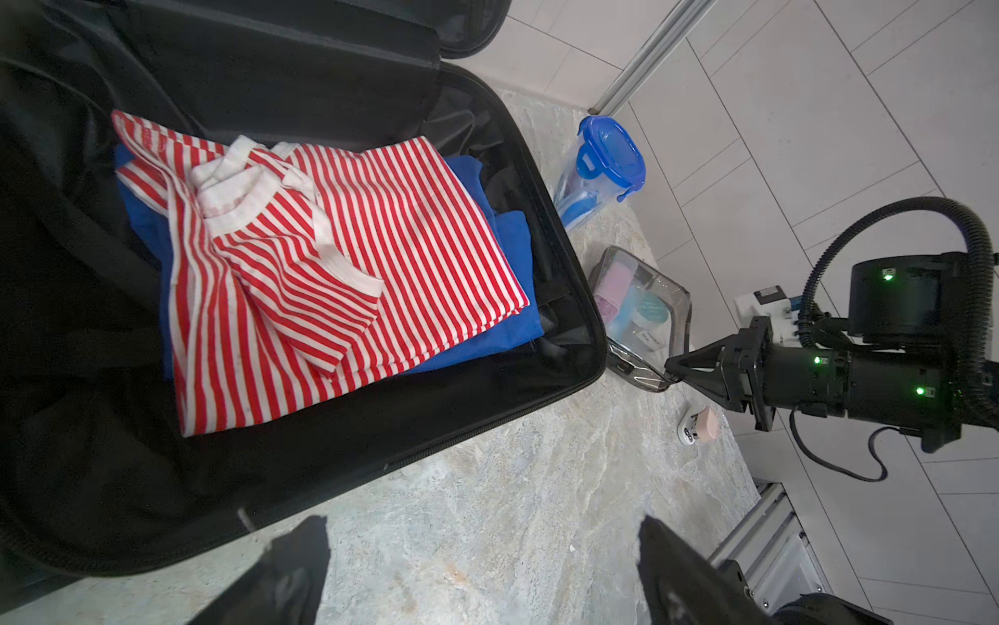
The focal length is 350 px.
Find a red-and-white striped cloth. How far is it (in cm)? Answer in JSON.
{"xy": [411, 233], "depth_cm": 31.5}
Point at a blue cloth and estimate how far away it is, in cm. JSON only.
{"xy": [518, 328], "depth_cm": 32.2}
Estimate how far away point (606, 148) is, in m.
0.37
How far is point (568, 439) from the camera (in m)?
0.39
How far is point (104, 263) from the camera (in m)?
0.21
